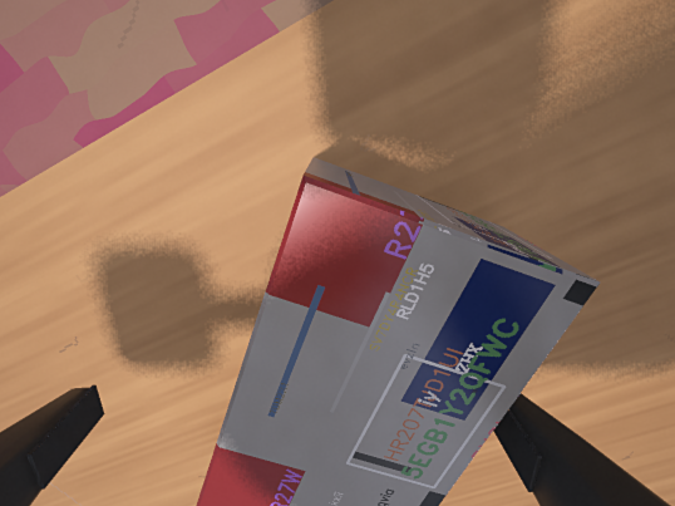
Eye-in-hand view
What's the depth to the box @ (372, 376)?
approx. 66 millimetres
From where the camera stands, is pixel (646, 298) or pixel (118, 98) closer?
pixel (118, 98)
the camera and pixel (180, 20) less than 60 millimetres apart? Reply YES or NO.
NO
